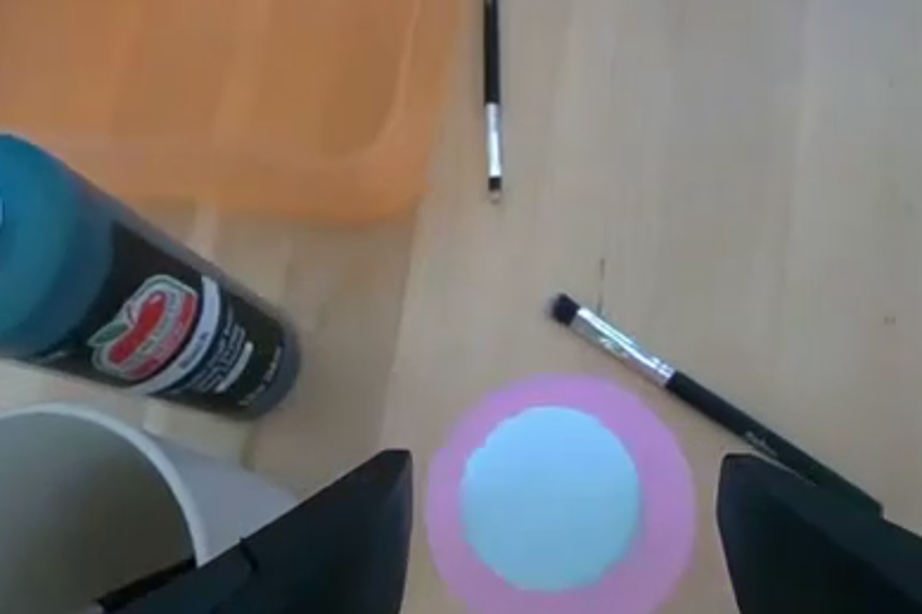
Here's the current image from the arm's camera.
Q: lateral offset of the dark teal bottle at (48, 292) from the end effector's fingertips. Should be 10.7 centimeters to the left.
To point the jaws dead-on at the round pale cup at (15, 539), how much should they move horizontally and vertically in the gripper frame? Aligning the claw with the round pale cup at (15, 539) in the tool frame takes 13.2 centimeters to the left and 5.6 centimeters down.
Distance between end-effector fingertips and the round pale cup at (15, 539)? I'd put it at 15.9 centimeters.
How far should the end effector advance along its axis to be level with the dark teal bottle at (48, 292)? The dark teal bottle at (48, 292) is 6.4 centimeters ahead.
